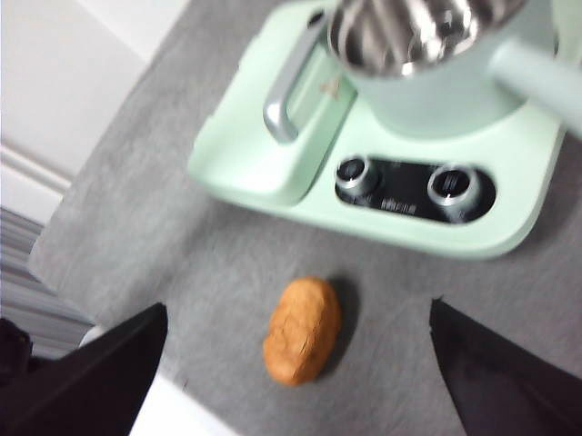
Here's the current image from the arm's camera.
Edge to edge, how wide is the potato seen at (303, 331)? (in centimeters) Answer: Probably around 6.1 cm.
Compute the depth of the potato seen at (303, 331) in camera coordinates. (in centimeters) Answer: It's 33.8 cm away.
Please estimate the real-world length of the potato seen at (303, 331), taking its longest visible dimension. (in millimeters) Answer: Somewhere around 90 mm.
